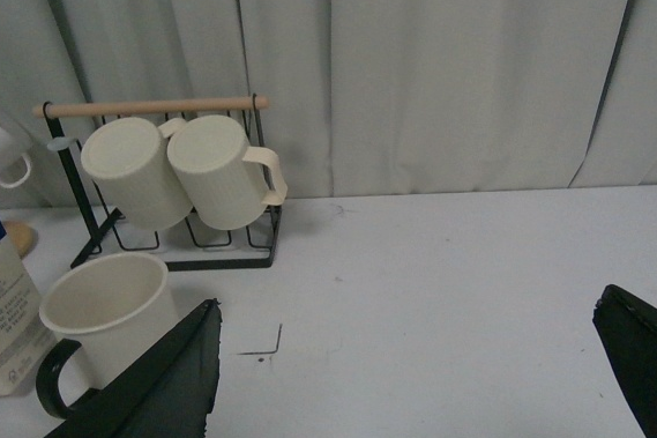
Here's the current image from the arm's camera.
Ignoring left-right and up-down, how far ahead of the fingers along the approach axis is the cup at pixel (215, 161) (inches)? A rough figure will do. 12 inches along the approach axis.
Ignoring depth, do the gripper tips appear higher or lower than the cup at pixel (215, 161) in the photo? In the photo, the gripper tips appear lower than the cup at pixel (215, 161).
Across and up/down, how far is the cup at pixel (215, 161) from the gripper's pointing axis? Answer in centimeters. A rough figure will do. Shift 13 centimeters to the left and 11 centimeters down.
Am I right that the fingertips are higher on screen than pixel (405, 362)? Yes.
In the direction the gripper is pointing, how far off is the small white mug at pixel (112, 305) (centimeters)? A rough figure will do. I'd say 23 centimeters.
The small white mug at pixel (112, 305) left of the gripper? yes
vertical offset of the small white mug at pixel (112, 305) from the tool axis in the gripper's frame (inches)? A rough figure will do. Go 8 inches down.
